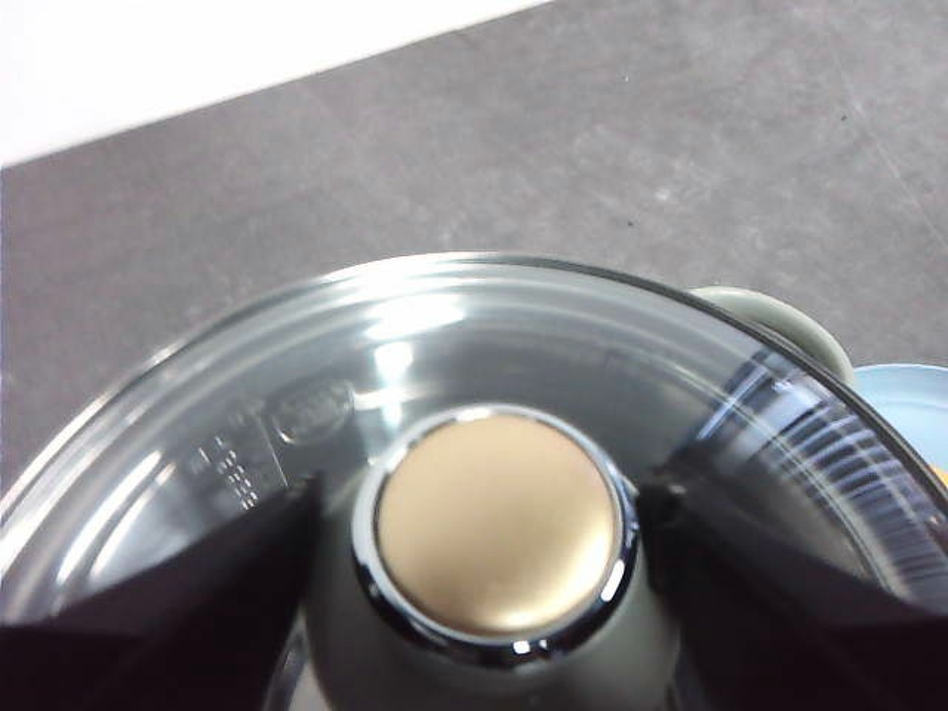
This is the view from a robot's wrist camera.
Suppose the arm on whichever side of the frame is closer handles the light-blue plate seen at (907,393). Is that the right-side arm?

yes

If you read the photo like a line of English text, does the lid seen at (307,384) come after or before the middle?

before

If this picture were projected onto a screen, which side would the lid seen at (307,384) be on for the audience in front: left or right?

left

